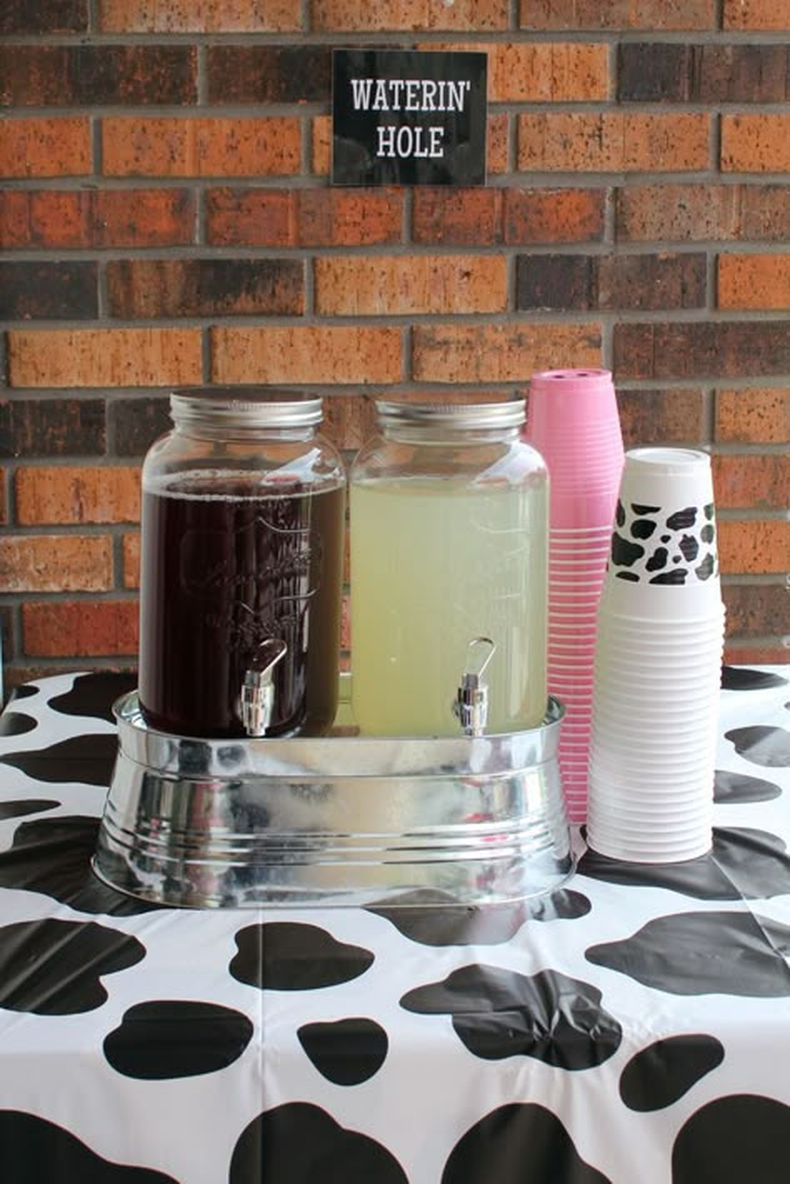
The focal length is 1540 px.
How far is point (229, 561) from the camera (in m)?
1.092
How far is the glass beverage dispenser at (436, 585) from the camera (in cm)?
110.9
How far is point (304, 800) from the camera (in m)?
1.066
